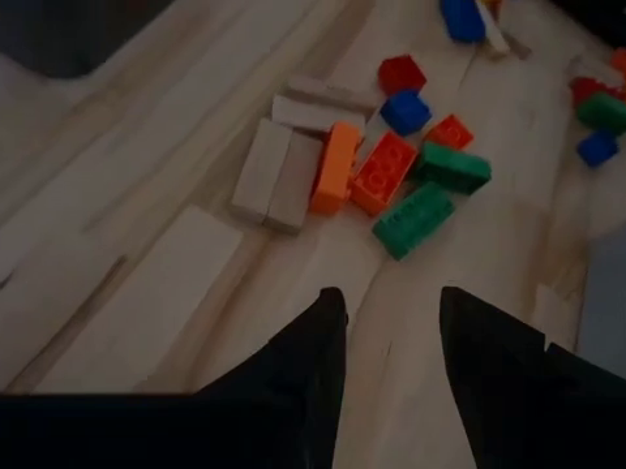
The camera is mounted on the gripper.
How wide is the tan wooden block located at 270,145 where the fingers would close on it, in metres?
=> 0.023 metres
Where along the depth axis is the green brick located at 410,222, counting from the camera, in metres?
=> 0.320 metres
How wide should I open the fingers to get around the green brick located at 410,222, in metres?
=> 0.033 metres
